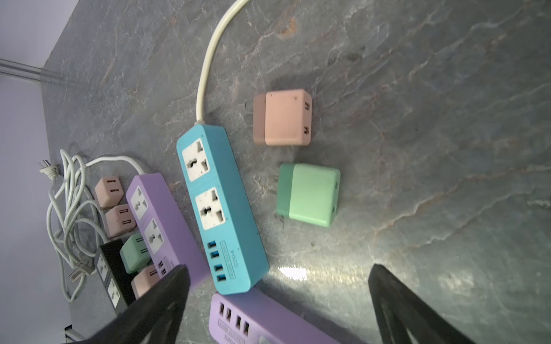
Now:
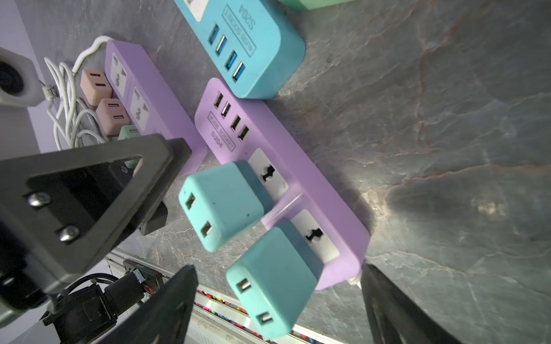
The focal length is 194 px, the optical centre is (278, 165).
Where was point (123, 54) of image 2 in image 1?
[147, 188]
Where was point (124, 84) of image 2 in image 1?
[143, 212]
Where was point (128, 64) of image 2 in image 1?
[150, 199]
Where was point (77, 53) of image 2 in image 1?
[95, 153]
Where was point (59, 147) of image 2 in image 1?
[49, 225]
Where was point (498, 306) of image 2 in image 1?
out of view
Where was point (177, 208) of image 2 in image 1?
hidden
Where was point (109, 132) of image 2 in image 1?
[114, 235]
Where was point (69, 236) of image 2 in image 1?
out of view
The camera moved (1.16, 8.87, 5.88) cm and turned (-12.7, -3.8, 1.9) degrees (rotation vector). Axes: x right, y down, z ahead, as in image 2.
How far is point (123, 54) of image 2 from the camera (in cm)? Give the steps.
Match in image 1: (147, 188)
Lens distortion: small, but non-square pixels can throw off triangulation
Depth ≈ 20.8 cm
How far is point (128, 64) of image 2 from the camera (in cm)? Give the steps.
Match in image 1: (150, 199)
Lens distortion: small, but non-square pixels can throw off triangulation
Depth ≈ 20.4 cm
